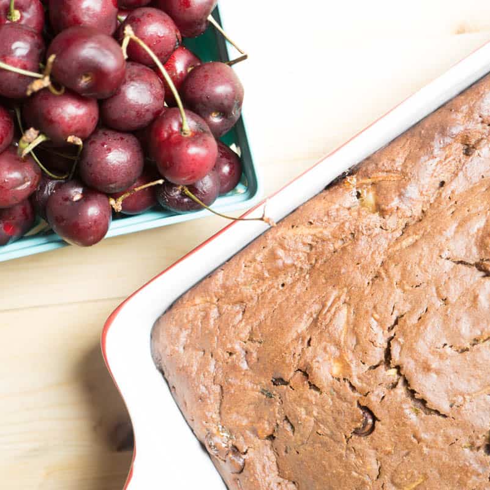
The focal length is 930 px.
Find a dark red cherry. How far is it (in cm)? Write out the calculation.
Position in the image: (87, 62)
Endpoints: (53, 39), (120, 84)
Span in the image = √((120 - 53)² + (84 - 39)²) = 81 px
Physical span ≈ 2.6 cm
Depth = focal length × physical span / span in the image = 930 × 2.6 / 81 = 29.9 cm
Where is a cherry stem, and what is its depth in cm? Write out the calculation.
Position in the image: (162, 70)
Endpoints: (125, 26), (189, 133)
Span in the image = √((189 - 125)² + (133 - 26)²) = 125 px
Physical span ≈ 4.0 cm
Depth = focal length × physical span / span in the image = 930 × 4.0 / 125 = 29.8 cm
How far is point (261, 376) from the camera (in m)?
0.34
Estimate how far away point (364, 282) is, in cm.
33.1
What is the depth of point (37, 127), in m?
0.31
